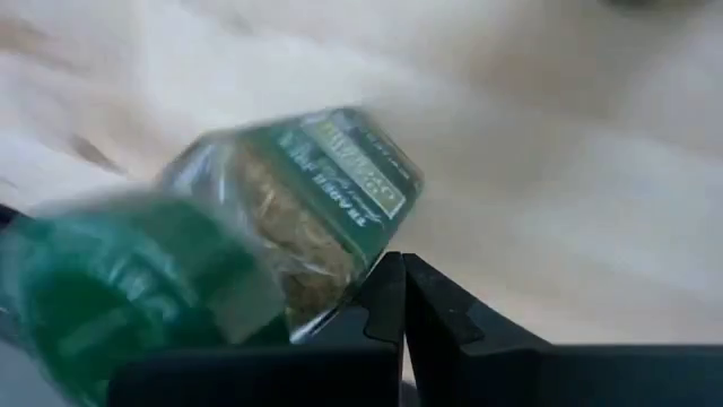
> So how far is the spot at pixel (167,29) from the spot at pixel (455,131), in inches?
roughly 5.0in
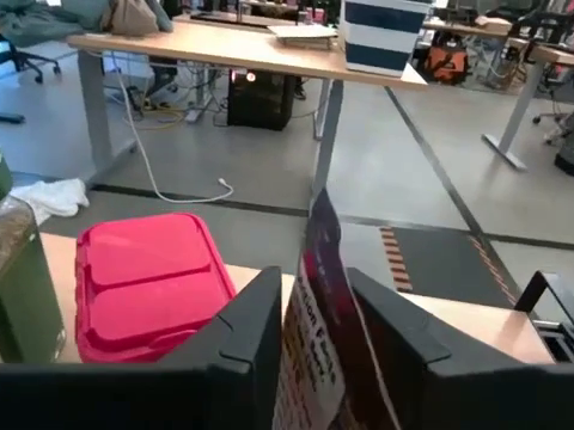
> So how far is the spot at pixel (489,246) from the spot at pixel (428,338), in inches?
roughly 89.9in
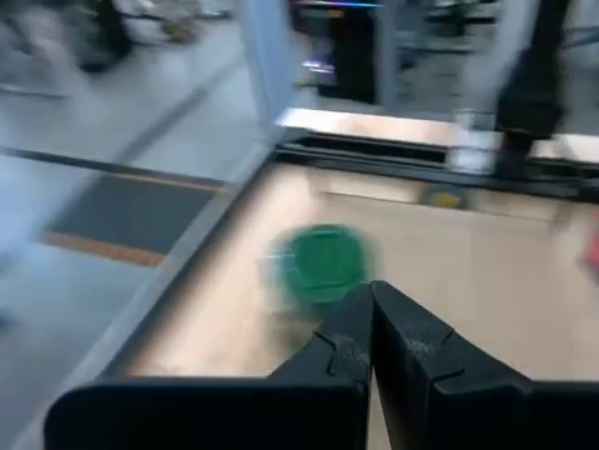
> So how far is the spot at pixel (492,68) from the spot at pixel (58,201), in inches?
roughly 105.9in
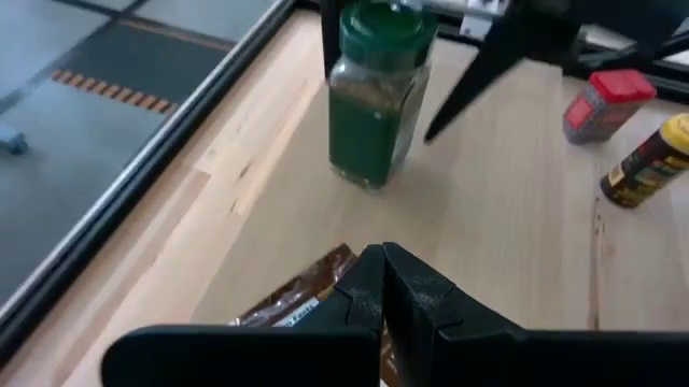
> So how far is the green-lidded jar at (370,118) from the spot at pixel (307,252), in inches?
roughly 3.4in
